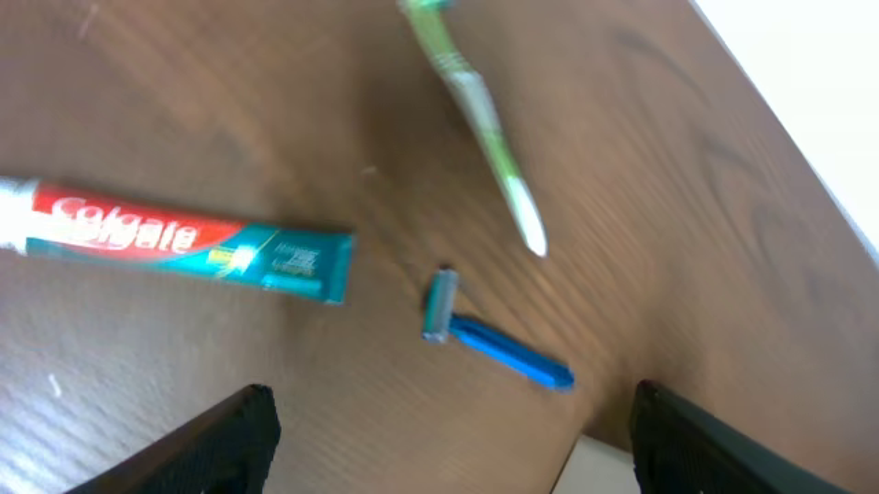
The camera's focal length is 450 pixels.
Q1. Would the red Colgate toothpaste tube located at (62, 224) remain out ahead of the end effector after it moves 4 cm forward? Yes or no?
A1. yes

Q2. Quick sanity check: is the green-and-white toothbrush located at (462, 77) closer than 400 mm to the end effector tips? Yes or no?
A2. yes

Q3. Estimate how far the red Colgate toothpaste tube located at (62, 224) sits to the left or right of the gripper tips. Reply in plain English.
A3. The TCP must translate sideways to align with the red Colgate toothpaste tube located at (62, 224), by 5.7 in to the left.

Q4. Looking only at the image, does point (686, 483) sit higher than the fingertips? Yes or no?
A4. No.

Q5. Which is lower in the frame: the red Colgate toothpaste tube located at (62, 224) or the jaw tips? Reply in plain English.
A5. In the frame, the jaw tips appear lower than the red Colgate toothpaste tube located at (62, 224).

